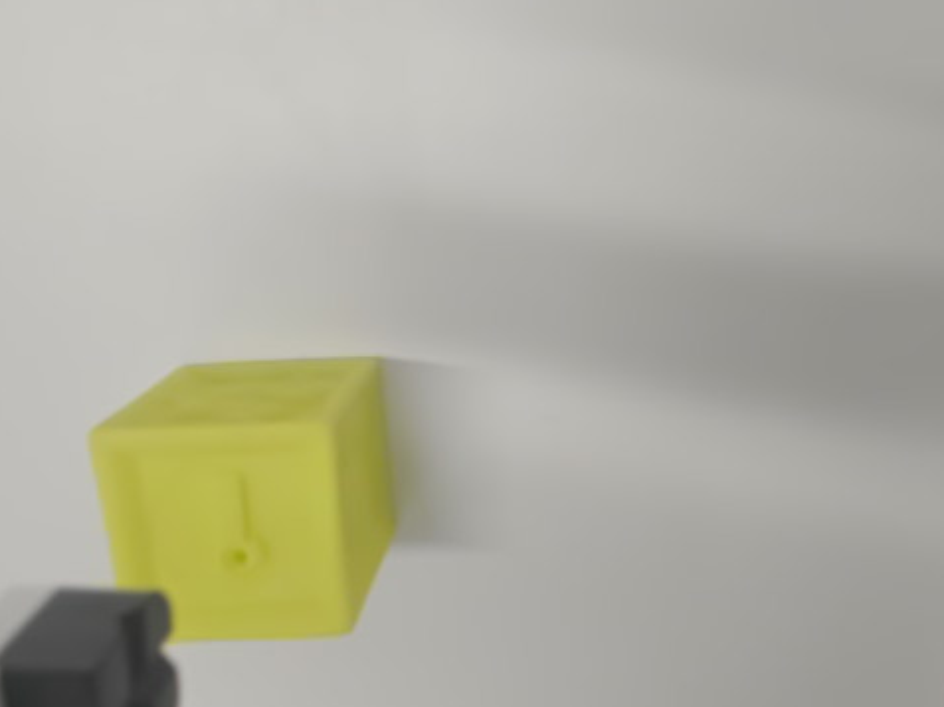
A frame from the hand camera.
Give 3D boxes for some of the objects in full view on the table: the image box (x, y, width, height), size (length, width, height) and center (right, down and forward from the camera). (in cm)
yellow cube: [91, 358, 303, 282], [5.4, 5.2, 5.6], [-4.9, 3.2, 25.4] cm

